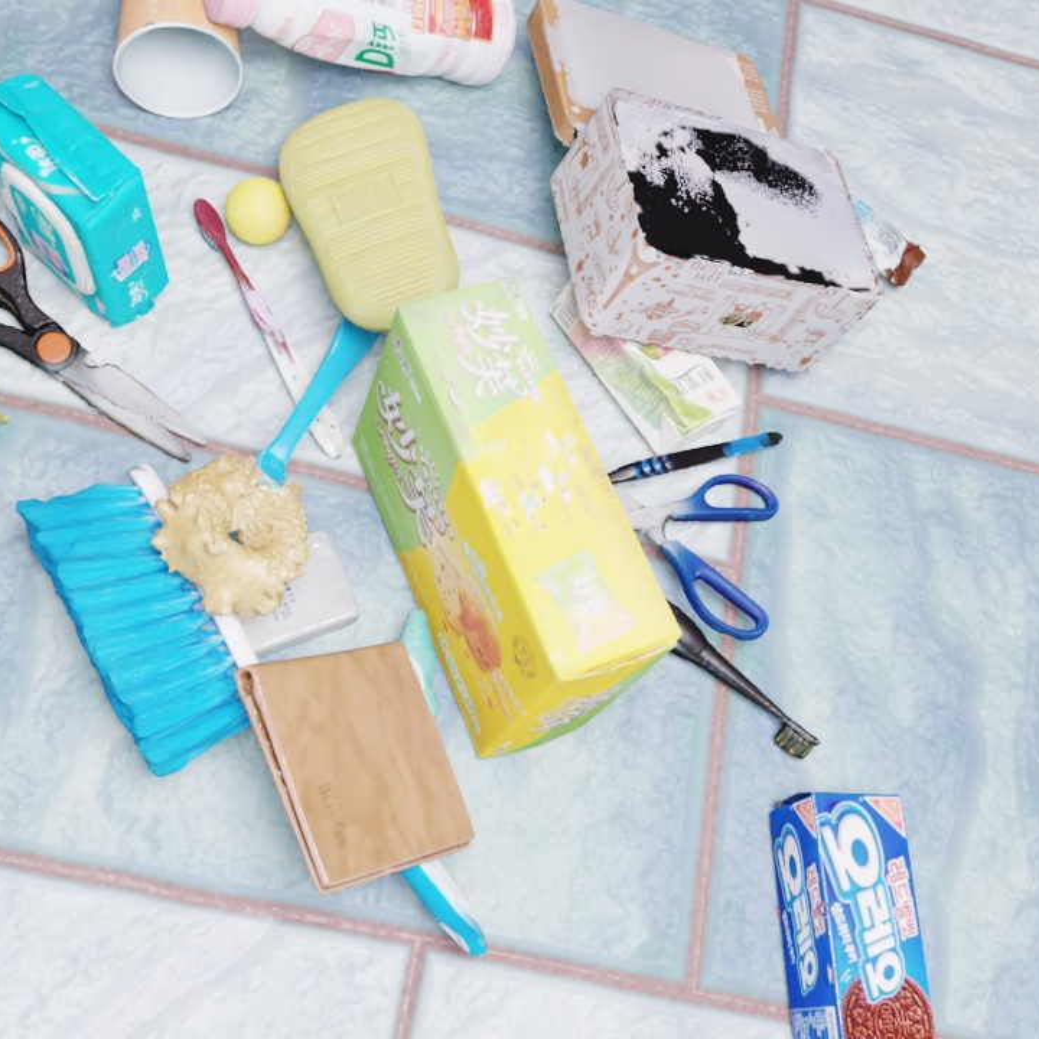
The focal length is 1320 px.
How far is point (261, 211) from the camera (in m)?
0.788
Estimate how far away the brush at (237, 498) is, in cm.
72.1
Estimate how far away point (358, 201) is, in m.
0.757
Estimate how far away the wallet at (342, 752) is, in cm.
64.9
